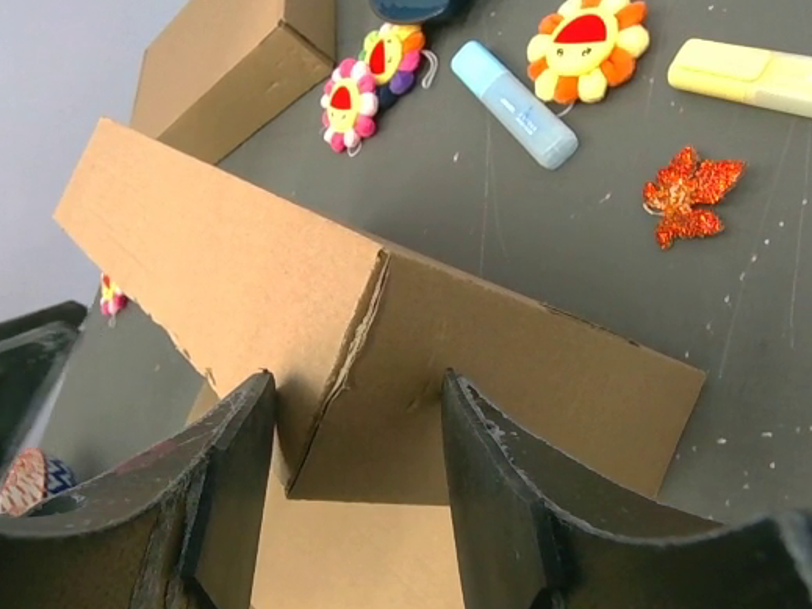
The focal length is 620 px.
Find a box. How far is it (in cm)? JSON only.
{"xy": [255, 282], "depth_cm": 16.8}
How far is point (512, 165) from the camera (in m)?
0.36
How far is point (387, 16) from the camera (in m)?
0.44
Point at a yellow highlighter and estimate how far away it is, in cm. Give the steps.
Location: (798, 85)
Endpoints: (769, 109), (782, 52)
Size in pixels = √((782 − 769)² + (109 − 52)²) = 58 px
True size ≈ 2.3 cm
Depth = focal length × true size ÷ size in pixels = 620 × 2.3 ÷ 58 = 24.6 cm
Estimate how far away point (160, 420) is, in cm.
54.4
